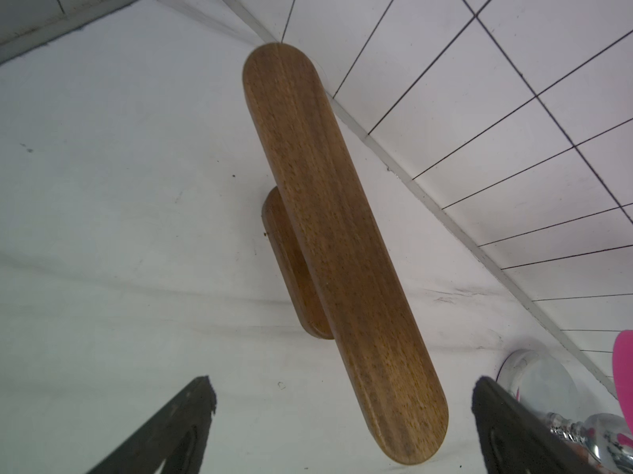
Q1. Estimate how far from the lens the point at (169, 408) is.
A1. 79 millimeters

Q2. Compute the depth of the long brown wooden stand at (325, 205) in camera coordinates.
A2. 160 millimeters

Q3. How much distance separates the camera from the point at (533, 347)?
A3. 333 millimeters

